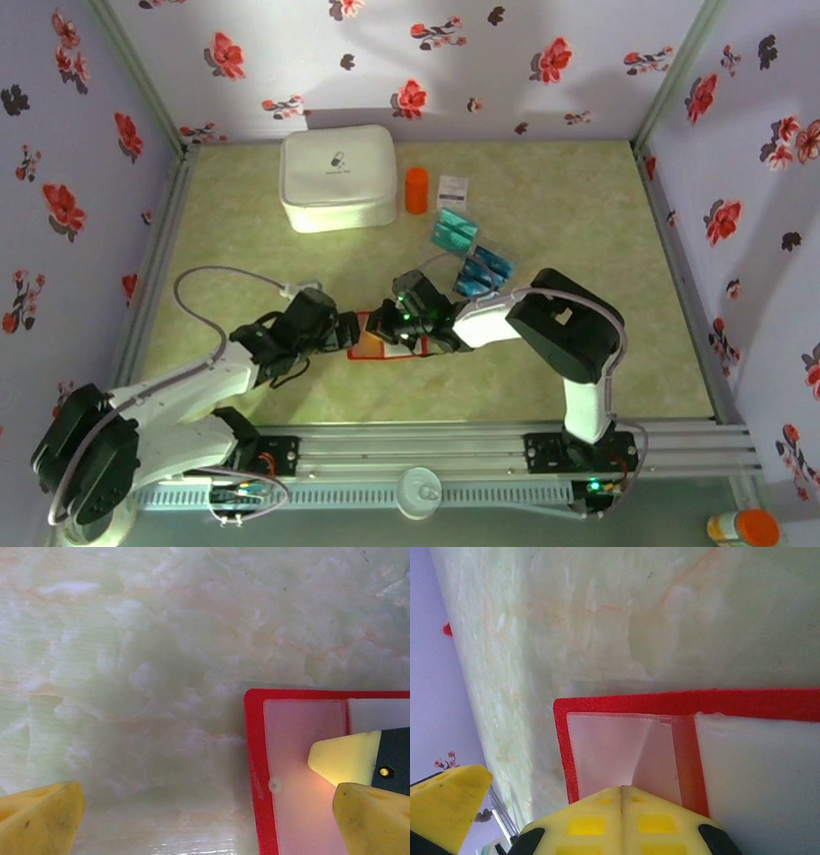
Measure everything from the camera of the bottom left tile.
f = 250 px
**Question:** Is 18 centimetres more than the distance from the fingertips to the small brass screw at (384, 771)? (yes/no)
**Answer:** yes

